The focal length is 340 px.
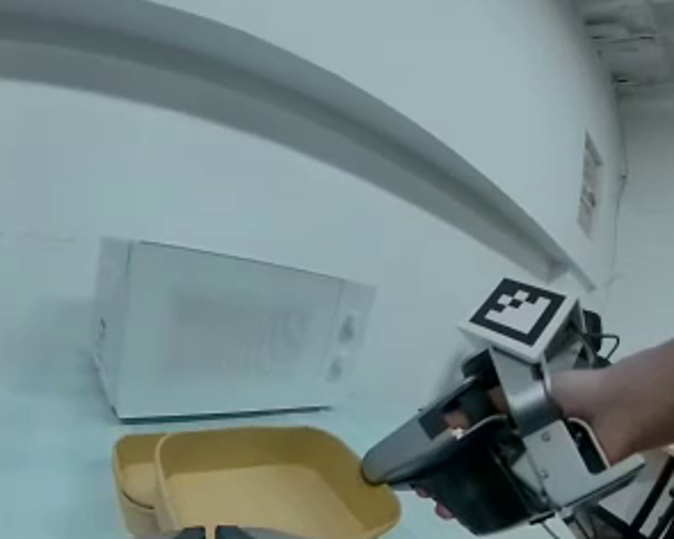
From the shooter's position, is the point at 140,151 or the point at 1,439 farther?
the point at 140,151

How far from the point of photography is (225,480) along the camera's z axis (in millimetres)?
222

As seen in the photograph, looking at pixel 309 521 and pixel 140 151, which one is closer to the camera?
pixel 309 521

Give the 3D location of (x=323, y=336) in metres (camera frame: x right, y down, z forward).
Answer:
(-0.021, 0.114, 0.601)

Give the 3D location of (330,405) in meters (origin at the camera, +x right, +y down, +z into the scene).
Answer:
(-0.003, 0.261, 0.654)

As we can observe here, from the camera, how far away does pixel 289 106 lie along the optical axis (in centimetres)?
94.1

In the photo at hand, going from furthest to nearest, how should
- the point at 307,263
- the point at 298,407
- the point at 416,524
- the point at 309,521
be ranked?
the point at 307,263
the point at 298,407
the point at 416,524
the point at 309,521

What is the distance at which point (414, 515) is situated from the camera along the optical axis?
0.392 meters

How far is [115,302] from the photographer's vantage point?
396mm

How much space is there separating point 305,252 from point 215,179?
32.4 centimetres

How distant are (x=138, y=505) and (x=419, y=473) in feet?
0.758

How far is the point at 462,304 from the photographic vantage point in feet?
5.189

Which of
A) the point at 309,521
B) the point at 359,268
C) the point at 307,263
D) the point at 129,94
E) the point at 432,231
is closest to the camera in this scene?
the point at 309,521

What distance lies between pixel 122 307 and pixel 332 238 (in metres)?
0.757

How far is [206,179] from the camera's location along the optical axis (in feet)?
2.670

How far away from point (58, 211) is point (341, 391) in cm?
71.8

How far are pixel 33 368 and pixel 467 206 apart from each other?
5.105ft

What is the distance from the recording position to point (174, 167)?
76.2 cm

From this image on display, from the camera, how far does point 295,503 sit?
22.8cm

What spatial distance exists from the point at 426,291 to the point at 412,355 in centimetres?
25.3

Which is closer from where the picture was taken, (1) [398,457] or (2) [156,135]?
(1) [398,457]

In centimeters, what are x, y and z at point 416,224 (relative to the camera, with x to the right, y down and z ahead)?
(28.1, -15.8, 131.0)

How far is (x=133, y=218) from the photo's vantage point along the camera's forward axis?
70.8cm
